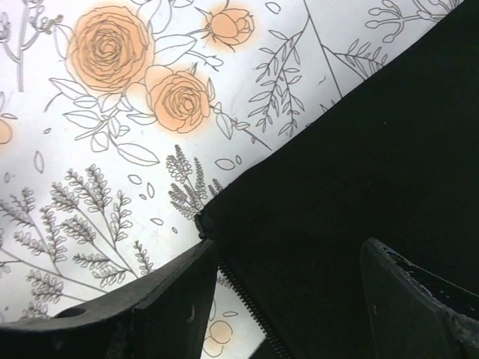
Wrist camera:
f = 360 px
Question: To end up at the fabric at pixel (466, 164), should the zipper teeth at pixel (275, 343) be nudged left or right?
Answer: Right.

Question: Toward the zipper teeth at pixel (275, 343) in the image: is the fabric at pixel (466, 164) moved up or down?
Answer: Down.

